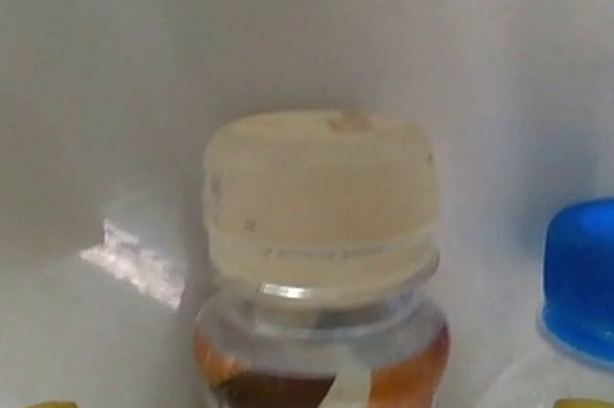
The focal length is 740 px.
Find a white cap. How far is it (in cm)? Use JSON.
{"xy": [317, 195], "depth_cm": 9.8}
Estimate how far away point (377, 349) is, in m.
0.10
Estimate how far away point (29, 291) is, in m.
0.12
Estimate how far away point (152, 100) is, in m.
0.11
